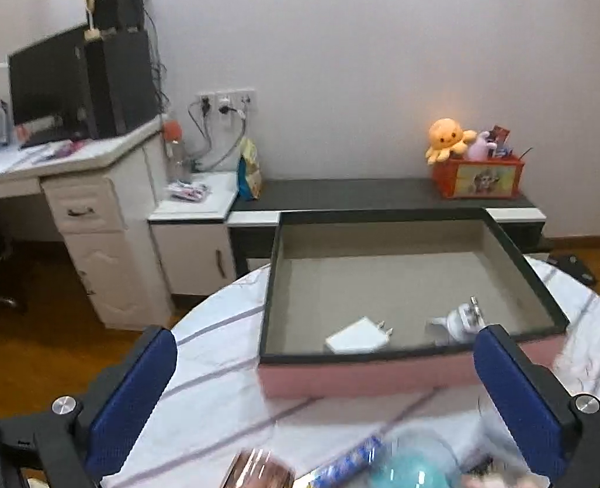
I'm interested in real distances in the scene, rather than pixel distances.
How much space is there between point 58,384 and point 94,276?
451mm

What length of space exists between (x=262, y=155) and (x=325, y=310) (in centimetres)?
114.4

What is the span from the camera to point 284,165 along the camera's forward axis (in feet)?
4.72

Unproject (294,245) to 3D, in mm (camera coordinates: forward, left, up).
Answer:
(455, 7, -1)

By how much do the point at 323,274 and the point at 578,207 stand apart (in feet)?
5.66

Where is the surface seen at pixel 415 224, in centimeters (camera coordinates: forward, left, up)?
(44.4, -14.7, 2.5)

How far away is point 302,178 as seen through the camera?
1464 millimetres

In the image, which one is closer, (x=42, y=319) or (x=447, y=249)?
(x=447, y=249)

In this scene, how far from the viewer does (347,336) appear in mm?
307

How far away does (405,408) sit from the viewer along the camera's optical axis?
10.51 inches

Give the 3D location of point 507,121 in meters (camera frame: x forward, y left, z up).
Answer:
(1.257, -0.861, 0.505)

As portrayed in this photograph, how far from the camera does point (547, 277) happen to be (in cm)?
37.5

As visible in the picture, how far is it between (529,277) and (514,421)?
30.5cm

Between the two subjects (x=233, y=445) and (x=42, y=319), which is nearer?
(x=233, y=445)

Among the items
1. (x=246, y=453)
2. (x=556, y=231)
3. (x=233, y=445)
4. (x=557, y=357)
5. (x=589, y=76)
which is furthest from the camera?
(x=556, y=231)

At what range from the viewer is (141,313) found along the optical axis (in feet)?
4.03

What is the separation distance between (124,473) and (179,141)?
1268 mm

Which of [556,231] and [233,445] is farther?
[556,231]

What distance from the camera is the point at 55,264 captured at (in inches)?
66.99

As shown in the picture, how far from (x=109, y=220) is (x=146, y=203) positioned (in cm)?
18.6

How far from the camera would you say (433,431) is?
0.798ft

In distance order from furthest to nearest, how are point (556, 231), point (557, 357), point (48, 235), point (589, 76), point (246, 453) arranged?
point (48, 235) > point (556, 231) > point (589, 76) > point (557, 357) > point (246, 453)

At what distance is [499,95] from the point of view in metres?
1.21
